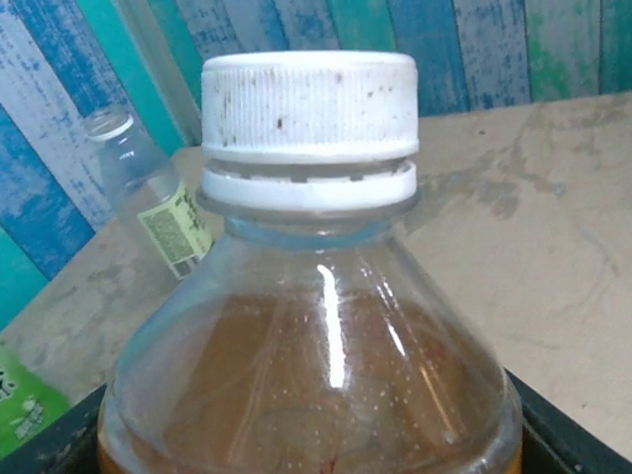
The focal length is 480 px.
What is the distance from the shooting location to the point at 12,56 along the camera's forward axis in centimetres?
59.0

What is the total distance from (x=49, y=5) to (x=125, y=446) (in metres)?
0.75

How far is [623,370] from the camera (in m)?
0.30

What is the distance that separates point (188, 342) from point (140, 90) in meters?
0.80

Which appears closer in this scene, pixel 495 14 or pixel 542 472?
pixel 542 472

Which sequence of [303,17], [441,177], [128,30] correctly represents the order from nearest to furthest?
[441,177] < [303,17] < [128,30]

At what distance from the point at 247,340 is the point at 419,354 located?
2.3 cm

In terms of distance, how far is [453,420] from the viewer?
63 millimetres

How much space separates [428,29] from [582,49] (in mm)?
189

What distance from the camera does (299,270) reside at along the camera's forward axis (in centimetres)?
6.6

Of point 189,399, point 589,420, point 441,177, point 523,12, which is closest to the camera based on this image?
point 189,399

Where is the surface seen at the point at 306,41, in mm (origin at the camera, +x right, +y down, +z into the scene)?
(-14, -288, 698)

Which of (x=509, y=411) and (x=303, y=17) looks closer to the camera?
(x=509, y=411)

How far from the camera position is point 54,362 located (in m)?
0.48

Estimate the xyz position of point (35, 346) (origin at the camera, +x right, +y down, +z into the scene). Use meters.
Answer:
(-0.301, 0.117, 0.511)

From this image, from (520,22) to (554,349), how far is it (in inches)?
17.26

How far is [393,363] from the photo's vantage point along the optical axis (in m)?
0.06

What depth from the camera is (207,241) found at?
18.36 inches

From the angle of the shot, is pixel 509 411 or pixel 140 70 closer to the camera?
pixel 509 411

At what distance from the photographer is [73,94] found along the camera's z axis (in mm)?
666

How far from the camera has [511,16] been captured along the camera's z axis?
1.925ft

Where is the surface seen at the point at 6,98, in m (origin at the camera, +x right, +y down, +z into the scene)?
(-0.387, -0.174, 0.584)
